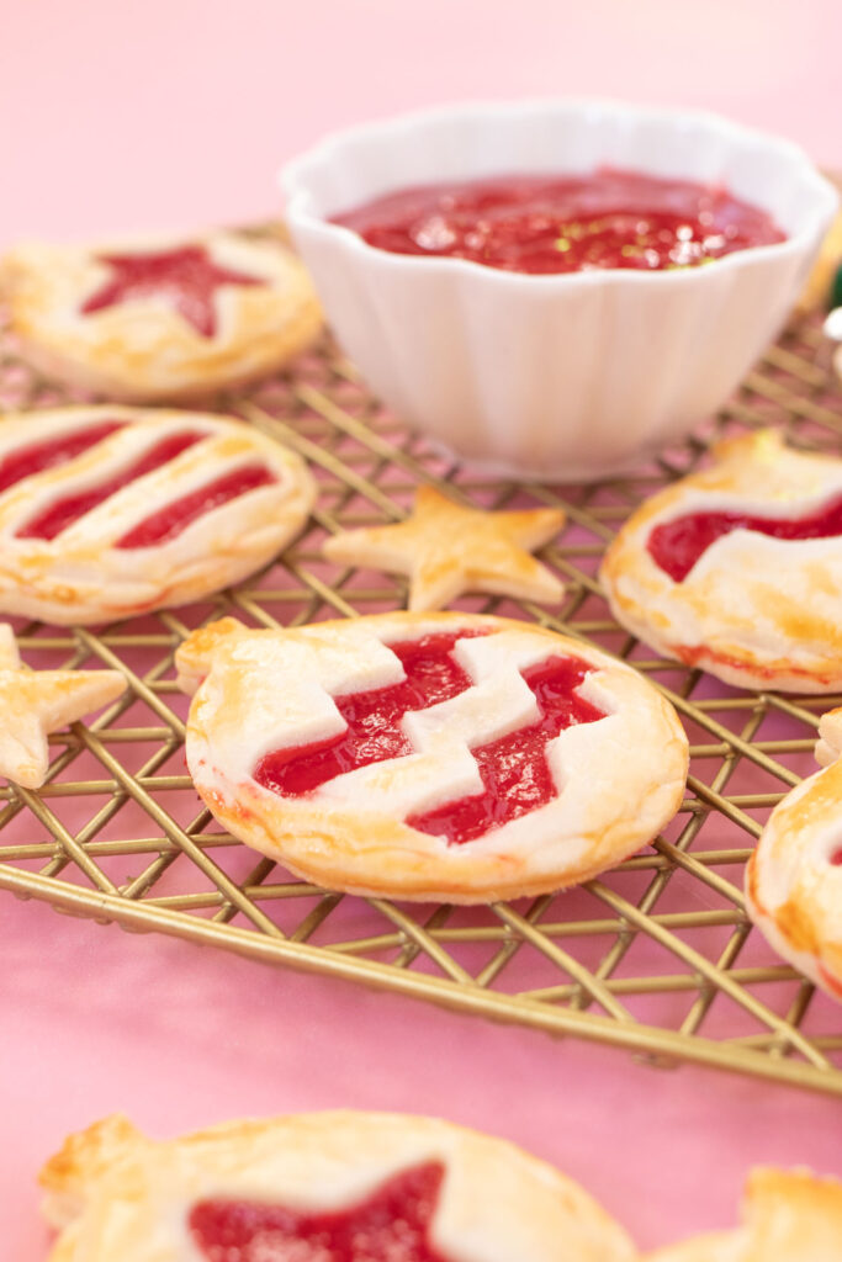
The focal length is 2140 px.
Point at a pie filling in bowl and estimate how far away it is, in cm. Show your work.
Location: (564, 223)
Edge pixels: (332, 219), (783, 234)
Apparent size = sqrt((783 - 332)^2 + (234 - 219)^2) = 451 px
True size ≈ 9.6 cm
Distance = focal length * true size / apparent size = 2140 * 9.6 / 451 = 45.6 cm
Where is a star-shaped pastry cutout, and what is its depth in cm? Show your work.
Location: (457, 552)
Edge pixels: (323, 546), (561, 582)
Apparent size = sqrt((561 - 323)^2 + (582 - 546)^2) = 241 px
True size ≈ 4.8 cm
Distance = focal length * true size / apparent size = 2140 * 4.8 / 241 = 42.6 cm
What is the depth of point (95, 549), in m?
0.425
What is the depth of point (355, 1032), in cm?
35.1
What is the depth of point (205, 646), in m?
0.397
